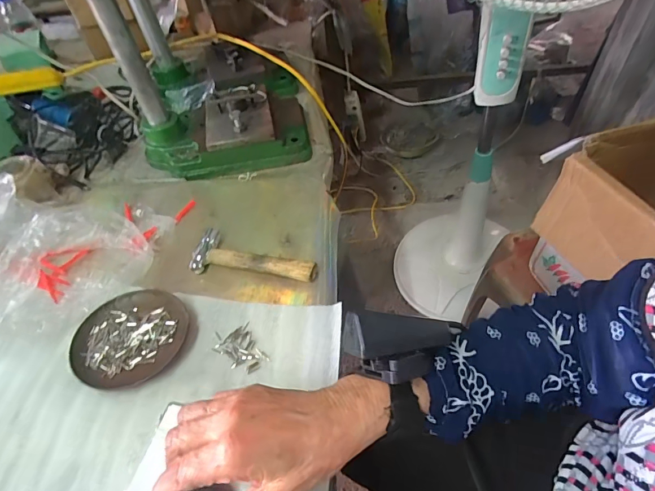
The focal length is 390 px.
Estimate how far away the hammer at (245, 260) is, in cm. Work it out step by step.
Opposite edges: (192, 254), (316, 263)
True size across the view ~ 15.1 cm
Size in the image = sqrt((316 - 192)**2 + (263 - 254)**2) = 124 px
Distance from the camera = focal length * true size / size in the image = 390 * 15.1 / 124 = 47.5 cm
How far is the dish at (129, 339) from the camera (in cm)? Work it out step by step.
Opposite edges: (73, 337), (187, 337)
True size across the view ~ 12.0 cm
Size in the image = 187 - 73 = 114 px
Distance from the camera = focal length * true size / size in the image = 390 * 12.0 / 114 = 41.1 cm
